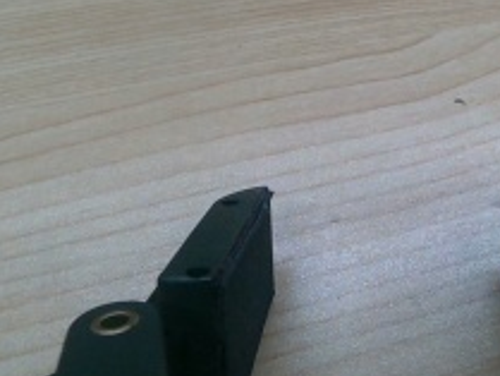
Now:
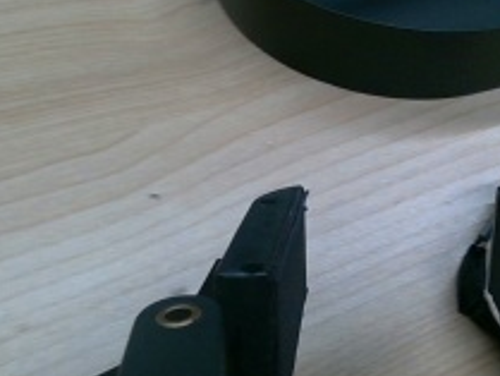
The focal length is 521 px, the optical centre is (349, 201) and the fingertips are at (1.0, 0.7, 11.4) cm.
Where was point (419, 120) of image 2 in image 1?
out of view
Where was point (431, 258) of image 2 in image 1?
out of view
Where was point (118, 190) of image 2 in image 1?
[420, 91]
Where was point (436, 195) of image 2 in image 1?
out of view
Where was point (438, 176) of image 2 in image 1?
out of view
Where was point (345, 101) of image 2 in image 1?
out of view
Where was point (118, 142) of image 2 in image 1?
[413, 44]
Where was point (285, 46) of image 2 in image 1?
out of view
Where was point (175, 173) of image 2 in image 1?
[479, 81]
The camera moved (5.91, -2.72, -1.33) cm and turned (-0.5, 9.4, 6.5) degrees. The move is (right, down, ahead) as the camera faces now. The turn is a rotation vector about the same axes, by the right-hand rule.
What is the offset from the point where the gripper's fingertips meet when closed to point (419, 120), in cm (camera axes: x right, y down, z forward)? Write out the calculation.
In image 1: out of view, so can't triangulate
Depth ≈ 17.3 cm
Right of the camera = (x − centre x) × depth ÷ focal length = (419 − 349) × 17.3 ÷ 521 = 2.3 cm
Down from the camera = (y − centre y) × depth ÷ focal length = (120 − 201) × 17.3 ÷ 521 = -2.7 cm
Offset = (right, down, depth) − fingertips = (2.3, -2.7, 17.3) − (1.0, 0.7, 11.4) = (1.3, -3.4, 5.9) cm
Would the fingertips close on that exact spot? no
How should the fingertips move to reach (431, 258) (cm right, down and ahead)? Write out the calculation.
In image 1: out of view, so can't triangulate
Depth ≈ 14.7 cm
Right of the camera = (x − centre x) × depth ÷ focal length = (431 − 349) × 14.7 ÷ 521 = 2.3 cm
Down from the camera = (y − centre y) × depth ÷ focal length = (258 − 201) × 14.7 ÷ 521 = 1.6 cm
Offset = (right, down, depth) − fingertips = (2.3, 1.6, 14.7) − (1.0, 0.7, 11.4) = (1.3, 0.9, 3.3) cm
Would the fingertips close on that exact spot? no
